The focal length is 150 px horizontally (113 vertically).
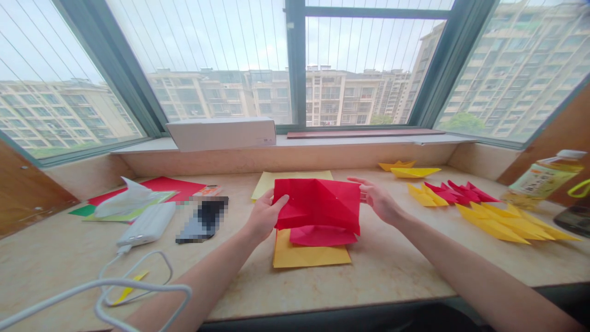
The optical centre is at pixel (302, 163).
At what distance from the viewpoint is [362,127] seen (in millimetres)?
872

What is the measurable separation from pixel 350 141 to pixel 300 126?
30.8 centimetres

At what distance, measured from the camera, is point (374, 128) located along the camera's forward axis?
2.835 ft

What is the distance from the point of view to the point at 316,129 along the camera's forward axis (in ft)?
2.76

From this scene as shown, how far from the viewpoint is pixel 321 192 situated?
1.160ft

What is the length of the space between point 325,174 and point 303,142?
0.719 ft

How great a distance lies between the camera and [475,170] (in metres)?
0.64

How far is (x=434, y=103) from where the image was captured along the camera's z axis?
0.81m

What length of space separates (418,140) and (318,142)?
0.45 m

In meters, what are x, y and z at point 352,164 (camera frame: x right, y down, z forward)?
(0.237, 0.007, 0.698)

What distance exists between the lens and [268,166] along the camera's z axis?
677mm

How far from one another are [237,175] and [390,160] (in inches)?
29.14

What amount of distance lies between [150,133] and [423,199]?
4.074 ft

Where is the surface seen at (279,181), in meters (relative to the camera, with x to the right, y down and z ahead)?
(-0.052, 0.056, 0.339)

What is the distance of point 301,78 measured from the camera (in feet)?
2.23

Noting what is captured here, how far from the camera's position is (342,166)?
2.300ft

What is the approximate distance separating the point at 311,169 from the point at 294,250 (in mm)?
449

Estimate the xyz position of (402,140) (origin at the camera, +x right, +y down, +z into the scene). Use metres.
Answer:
(0.459, -0.142, 0.671)
